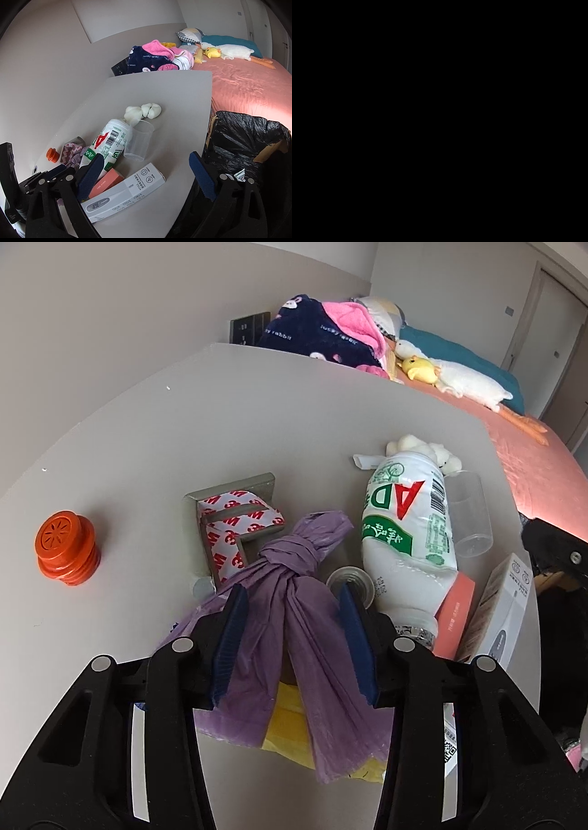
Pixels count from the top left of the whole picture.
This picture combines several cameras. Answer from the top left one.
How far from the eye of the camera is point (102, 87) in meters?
0.47

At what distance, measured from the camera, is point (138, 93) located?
31.3 centimetres

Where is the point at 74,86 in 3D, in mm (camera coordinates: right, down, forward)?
(-312, -160, 399)

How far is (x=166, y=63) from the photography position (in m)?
0.48

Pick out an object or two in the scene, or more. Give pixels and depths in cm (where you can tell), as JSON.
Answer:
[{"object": "black bag", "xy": [242, 143]}, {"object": "white plush toy", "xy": [142, 111], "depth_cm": 21.8}, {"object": "thermometer box", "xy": [126, 194], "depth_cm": 11.4}]

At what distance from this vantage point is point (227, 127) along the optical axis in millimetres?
288

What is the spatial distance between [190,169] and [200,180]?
6.2 cm

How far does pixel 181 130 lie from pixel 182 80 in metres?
0.17

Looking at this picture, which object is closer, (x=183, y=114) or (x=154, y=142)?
(x=154, y=142)

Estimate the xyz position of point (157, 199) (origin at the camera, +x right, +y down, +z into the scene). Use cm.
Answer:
(1.5, 10.0, 12.3)

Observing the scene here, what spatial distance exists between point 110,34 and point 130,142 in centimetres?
62.9

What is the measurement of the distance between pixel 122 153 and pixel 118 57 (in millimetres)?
585

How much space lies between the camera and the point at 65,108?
38.4 centimetres

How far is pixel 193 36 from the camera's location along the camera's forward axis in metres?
1.18

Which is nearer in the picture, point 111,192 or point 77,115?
point 111,192

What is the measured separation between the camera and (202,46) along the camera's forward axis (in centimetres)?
110.7

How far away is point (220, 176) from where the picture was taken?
0.210ft
